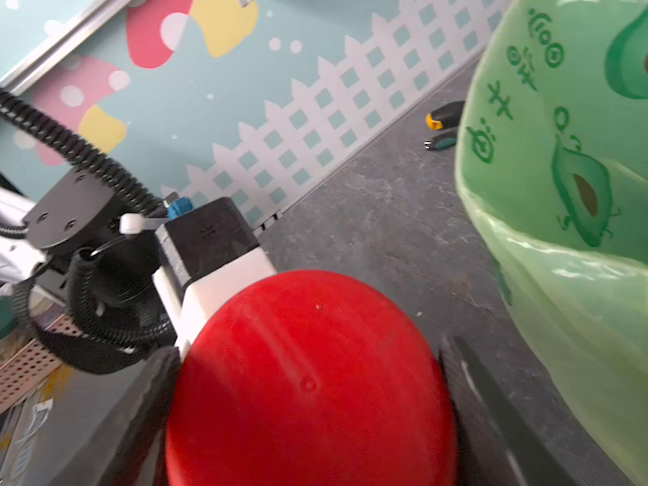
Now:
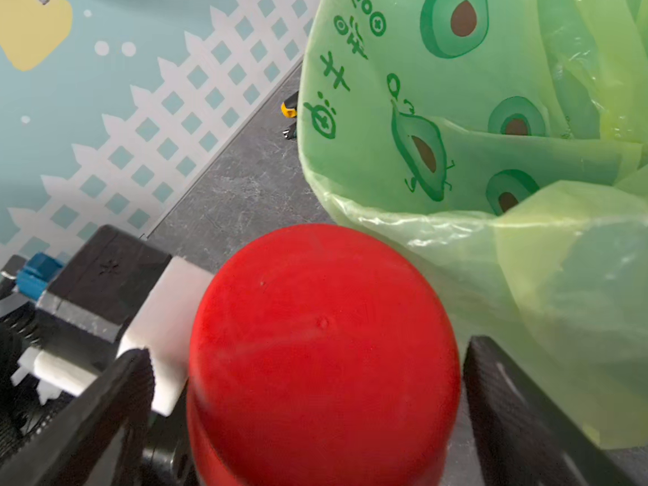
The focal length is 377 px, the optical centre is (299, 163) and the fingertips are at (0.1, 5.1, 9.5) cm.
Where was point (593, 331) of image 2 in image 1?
out of view
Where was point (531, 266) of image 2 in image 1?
out of view
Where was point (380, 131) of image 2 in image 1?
[539, 163]
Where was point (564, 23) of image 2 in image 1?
out of view
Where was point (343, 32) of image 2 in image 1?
[514, 63]
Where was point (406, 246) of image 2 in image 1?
[549, 274]
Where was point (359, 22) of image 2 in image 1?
[534, 53]
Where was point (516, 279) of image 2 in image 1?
out of view
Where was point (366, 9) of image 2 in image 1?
[544, 40]
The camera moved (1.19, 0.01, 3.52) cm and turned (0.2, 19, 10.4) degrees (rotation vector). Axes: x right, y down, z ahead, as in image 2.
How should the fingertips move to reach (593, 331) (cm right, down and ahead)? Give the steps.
Match in image 1: out of view, so can't triangulate
Depth by eye: about 10.5 cm
Right of the camera: about 8.2 cm
Down from the camera: about 4.4 cm
From the fingertips = (right, down, depth) - fingertips = (8.2, 4.4, 10.5) - (0.1, 5.1, 9.5) = (8.1, -0.7, 1.0) cm
Between the fingers? no
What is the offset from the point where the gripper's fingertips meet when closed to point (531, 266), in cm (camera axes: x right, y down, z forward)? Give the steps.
Match in image 1: out of view, so can't triangulate
Depth by eye: about 10.0 cm
Right of the camera = (x - centre x) * depth / focal length = (531 - 299) * 10.0 / 377 = 6.2 cm
Down from the camera = (y - centre y) * depth / focal length = (266 - 163) * 10.0 / 377 = 2.7 cm
From the fingertips = (right, down, depth) - fingertips = (6.2, 2.7, 10.0) - (0.1, 5.1, 9.5) = (6.1, -2.4, 0.5) cm
Between the fingers? no
